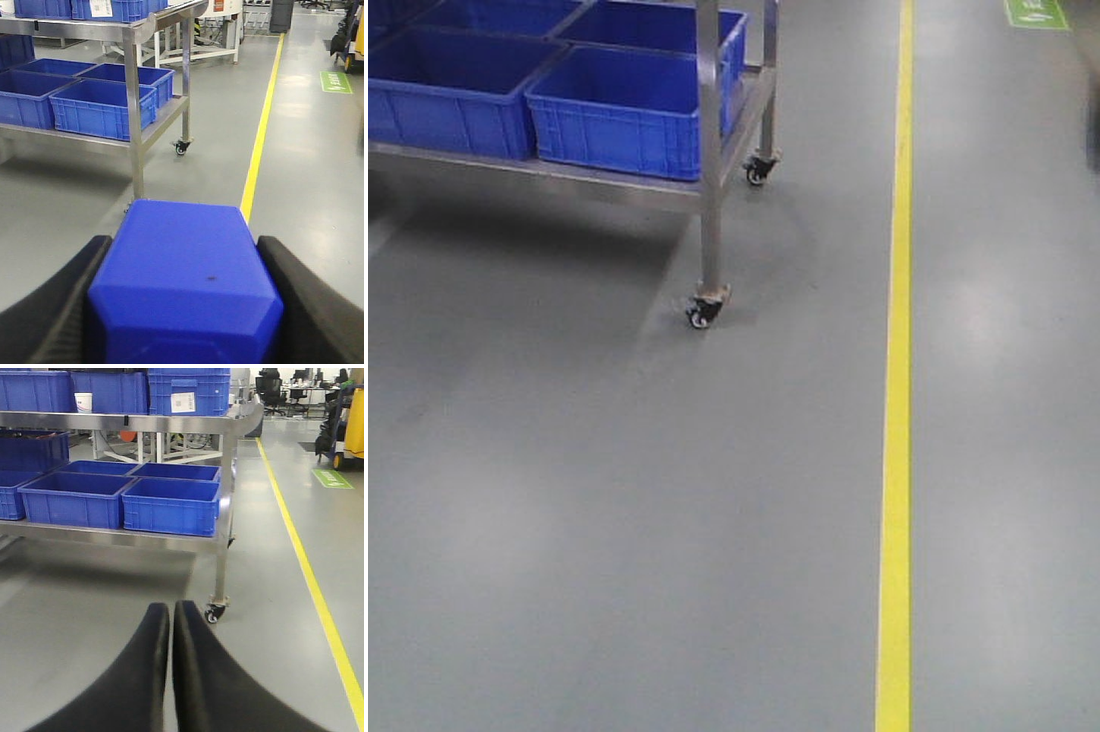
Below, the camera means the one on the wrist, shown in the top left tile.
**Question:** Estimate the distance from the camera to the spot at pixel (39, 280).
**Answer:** 4.8 feet

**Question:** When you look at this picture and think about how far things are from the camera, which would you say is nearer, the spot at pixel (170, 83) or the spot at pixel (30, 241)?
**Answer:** the spot at pixel (30, 241)

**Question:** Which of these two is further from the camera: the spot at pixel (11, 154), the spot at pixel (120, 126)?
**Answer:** the spot at pixel (11, 154)

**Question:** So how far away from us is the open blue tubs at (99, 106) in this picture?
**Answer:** 5.4 feet

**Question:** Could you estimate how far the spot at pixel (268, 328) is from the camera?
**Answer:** 0.3 feet

